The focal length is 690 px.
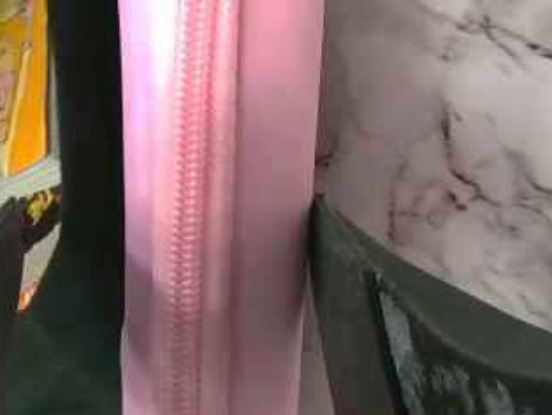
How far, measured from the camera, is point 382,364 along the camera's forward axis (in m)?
0.097

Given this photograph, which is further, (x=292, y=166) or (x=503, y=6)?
(x=503, y=6)

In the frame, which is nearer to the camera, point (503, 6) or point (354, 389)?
point (354, 389)

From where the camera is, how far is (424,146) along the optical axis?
8.22 inches

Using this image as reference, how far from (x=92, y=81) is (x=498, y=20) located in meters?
0.111

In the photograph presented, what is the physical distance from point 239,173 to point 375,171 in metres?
0.102

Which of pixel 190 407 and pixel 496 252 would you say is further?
pixel 496 252

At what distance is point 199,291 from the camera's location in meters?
0.130

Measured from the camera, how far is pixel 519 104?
0.615ft

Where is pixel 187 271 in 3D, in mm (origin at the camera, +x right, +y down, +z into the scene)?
(-17, 12, 129)

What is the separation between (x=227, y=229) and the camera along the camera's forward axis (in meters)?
0.129

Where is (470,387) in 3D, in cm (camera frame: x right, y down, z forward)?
(1.8, 1.7, 7.0)

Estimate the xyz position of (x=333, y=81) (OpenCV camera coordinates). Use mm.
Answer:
(19, -42, 232)

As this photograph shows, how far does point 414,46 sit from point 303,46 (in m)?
0.089

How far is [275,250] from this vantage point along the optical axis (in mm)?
135

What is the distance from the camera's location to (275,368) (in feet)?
0.463

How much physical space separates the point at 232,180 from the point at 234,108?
0.043 ft

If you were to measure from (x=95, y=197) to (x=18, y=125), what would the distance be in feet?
0.206

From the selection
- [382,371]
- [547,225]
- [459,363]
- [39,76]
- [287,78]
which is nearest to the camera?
[459,363]

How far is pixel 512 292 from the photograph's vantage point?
0.635 feet

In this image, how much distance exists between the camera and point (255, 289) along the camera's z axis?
0.134 m

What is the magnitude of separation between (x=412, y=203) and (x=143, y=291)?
105mm

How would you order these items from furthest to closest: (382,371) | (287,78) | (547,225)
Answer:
1. (547,225)
2. (287,78)
3. (382,371)
